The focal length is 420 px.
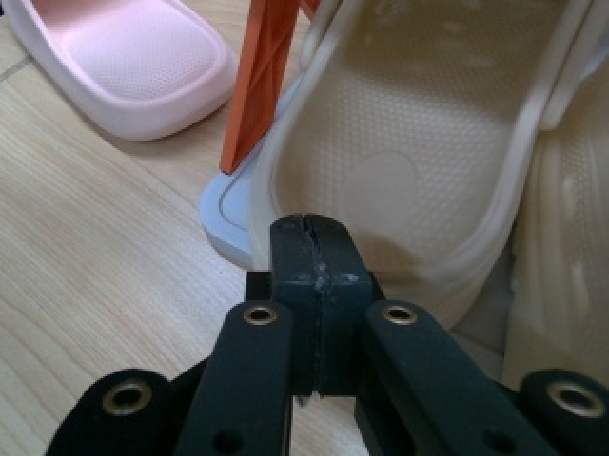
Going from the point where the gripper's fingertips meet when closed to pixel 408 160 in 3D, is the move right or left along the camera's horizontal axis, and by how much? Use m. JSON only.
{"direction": "right", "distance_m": 0.037}

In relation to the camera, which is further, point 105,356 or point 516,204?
point 105,356

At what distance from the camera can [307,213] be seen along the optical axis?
0.118 meters

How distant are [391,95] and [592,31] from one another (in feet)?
0.211

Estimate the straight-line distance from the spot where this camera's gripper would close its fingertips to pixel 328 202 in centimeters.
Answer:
3.2

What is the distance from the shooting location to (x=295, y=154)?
0.445 ft

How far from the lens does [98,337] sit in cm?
16.5

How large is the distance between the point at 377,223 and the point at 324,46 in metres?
0.065

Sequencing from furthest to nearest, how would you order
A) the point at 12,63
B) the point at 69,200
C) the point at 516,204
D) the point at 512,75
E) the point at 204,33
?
1. the point at 12,63
2. the point at 204,33
3. the point at 69,200
4. the point at 512,75
5. the point at 516,204

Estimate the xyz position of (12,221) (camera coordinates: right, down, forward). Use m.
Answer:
(-0.150, -0.003, 0.200)

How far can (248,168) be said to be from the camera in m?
0.196

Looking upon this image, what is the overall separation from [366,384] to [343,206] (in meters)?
0.073

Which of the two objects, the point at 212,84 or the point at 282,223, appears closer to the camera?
the point at 282,223

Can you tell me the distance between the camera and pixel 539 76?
131 mm

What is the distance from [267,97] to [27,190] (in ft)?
0.454

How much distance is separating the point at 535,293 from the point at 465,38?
11.1 centimetres

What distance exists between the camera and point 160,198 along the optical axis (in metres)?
0.203

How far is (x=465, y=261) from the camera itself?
10.9cm

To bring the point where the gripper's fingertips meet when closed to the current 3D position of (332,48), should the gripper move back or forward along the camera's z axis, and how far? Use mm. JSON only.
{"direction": "forward", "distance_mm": 33}

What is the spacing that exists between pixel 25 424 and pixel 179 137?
15.2 cm

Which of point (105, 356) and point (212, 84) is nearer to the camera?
point (105, 356)

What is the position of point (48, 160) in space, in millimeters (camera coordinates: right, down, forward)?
(-145, -38, 222)

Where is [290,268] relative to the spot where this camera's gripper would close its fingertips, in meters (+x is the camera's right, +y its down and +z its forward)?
(-0.003, 0.002, -0.032)

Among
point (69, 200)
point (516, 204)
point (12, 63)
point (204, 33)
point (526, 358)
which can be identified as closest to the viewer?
point (516, 204)

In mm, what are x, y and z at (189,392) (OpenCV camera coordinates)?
(-18, 26, 63)

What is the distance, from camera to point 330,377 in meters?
0.080

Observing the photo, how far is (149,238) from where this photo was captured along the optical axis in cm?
19.1
